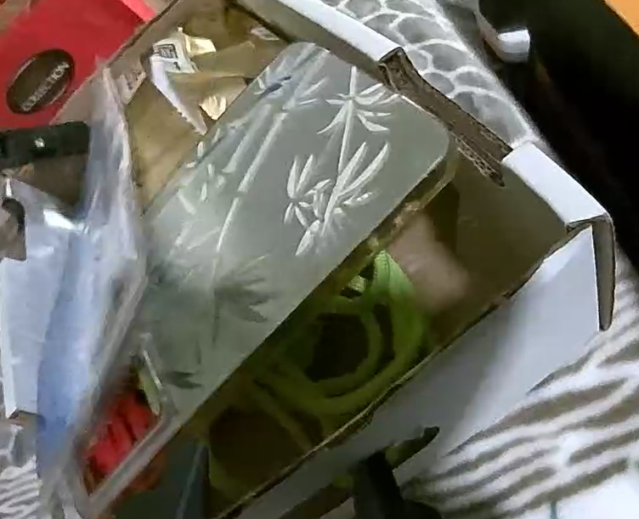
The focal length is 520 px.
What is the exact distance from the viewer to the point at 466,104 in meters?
0.201

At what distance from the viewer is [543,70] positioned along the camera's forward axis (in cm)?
26.6

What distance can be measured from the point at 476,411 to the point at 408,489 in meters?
0.043

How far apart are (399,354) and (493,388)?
2.8 cm

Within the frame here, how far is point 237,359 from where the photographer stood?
11.8cm

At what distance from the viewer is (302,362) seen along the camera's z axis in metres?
0.116

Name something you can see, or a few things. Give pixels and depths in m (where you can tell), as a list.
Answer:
- white cardboard box [540, 297]
- bamboo-etched panel [293, 204]
- grey honeycomb-pattern blanket [616, 518]: 0.112 m

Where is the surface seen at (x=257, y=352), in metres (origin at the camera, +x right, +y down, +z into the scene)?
(-0.014, 0.021, 0.117)

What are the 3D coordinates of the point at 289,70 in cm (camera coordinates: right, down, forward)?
(-0.9, -5.9, 15.7)

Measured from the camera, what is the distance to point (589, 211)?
0.093 m

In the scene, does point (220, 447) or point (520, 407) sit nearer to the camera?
point (220, 447)

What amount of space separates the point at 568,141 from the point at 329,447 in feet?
0.689

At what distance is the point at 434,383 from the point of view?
10.4 centimetres

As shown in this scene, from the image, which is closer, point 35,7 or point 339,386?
point 339,386

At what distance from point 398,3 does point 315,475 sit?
23.6 centimetres

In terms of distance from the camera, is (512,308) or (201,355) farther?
(201,355)

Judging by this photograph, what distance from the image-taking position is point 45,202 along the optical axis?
25.5 cm

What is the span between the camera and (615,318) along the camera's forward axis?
137 mm
